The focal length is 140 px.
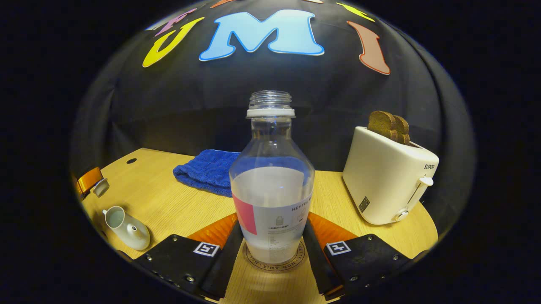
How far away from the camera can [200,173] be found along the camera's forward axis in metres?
0.250

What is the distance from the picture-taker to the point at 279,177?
6.9 cm

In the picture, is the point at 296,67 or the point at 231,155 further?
the point at 231,155

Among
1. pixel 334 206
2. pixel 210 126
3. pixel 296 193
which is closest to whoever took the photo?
pixel 296 193

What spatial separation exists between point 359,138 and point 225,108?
324 millimetres

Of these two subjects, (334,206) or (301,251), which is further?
(334,206)

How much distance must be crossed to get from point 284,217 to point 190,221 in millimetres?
185

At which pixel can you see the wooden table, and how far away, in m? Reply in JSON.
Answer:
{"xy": [177, 207], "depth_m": 0.189}

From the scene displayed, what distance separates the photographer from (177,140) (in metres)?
0.392

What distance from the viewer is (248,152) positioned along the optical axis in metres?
0.079

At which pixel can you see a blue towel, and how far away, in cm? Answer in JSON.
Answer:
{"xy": [206, 171], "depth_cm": 26.2}

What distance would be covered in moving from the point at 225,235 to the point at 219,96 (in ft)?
1.114

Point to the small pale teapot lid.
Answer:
(102, 187)

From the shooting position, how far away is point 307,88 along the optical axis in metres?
0.268

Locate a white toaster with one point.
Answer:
(389,181)

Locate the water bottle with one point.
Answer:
(270, 190)

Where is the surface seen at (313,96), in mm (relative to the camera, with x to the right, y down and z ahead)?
(98, -156, 275)

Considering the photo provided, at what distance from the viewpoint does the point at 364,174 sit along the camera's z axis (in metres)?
0.194

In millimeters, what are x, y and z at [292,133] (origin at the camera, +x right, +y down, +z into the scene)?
(52, -63, 322)

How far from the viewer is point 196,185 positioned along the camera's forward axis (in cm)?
24.8

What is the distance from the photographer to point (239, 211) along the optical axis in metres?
0.078

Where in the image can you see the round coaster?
(275, 266)

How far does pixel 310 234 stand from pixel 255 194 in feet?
0.212
